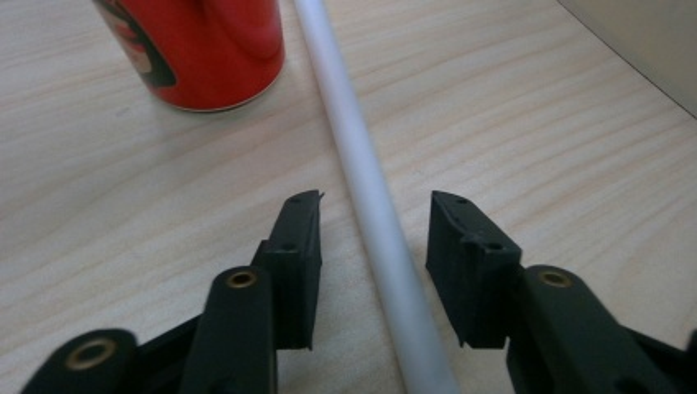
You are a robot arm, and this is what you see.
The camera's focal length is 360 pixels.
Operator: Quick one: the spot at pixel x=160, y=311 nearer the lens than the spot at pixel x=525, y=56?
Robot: yes
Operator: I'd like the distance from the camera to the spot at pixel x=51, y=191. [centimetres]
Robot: roughly 11.6 centimetres
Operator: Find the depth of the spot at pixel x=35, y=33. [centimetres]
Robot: roughly 15.1 centimetres
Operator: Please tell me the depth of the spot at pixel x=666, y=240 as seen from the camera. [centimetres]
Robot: roughly 11.7 centimetres
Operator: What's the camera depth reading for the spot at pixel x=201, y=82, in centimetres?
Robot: roughly 11.9 centimetres
